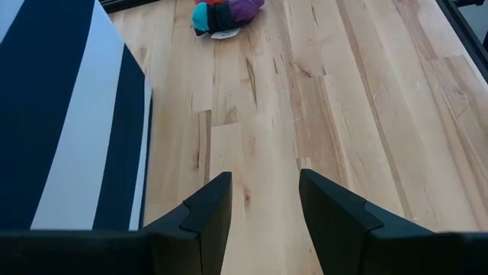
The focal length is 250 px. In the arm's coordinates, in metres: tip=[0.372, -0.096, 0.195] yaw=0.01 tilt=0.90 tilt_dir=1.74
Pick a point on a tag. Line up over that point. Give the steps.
Tag: pixel (224, 34)
Spot straight below the gripper: (290, 248)
Offset right in the picture: about -0.088 m
Offset up in the picture: about 0.366 m
Picture right, in the arm's axes = (cos(yaw), sin(yaw)) = (cos(0.01), sin(0.01)) = (1.000, 0.010)
Picture up, in the arm's axes = (-sin(yaw), cos(yaw)) = (-0.010, 1.000)
Move = offset right * picture right + offset up * picture up = -0.088 * (1.000, 0.010) + 0.366 * (-0.010, 1.000) = (-0.092, 0.365) m
Goal = tip + move = (0.372, -0.096) + (-0.092, 0.365) = (0.280, 0.269) m
Length of the move = sqrt((-0.092)^2 + 0.365^2) = 0.376 m
Lined up already (within 0.02 m)? 0.376 >= 0.02, so no
